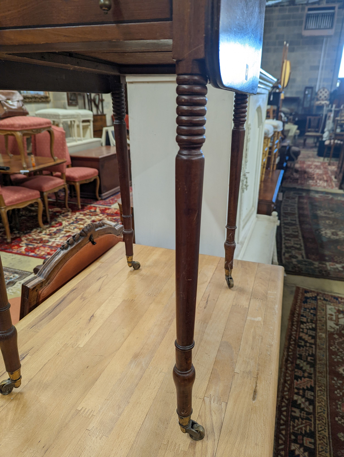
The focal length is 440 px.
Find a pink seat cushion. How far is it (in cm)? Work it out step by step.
Position in the image: (43, 183)
Edges: (20, 184), (64, 182)
Size in the image = √((64 - 20)² + (184 - 182)²) = 44 px
Real size ≈ 39.7 cm
Depth = focal length × real size / size in the image = 440 × 39.7 / 44 = 397.0 cm
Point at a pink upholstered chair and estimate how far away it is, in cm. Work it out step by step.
Position in the image: (60, 169)
Edges: (48, 221), (54, 125)
Size in the image = √((54 - 48)² + (221 - 125)²) = 96 px
Real size ≈ 94.4 cm
Depth = focal length × real size / size in the image = 440 × 94.4 / 96 = 432.7 cm
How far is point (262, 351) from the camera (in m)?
1.542
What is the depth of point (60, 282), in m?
1.847
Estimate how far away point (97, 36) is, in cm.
108.9
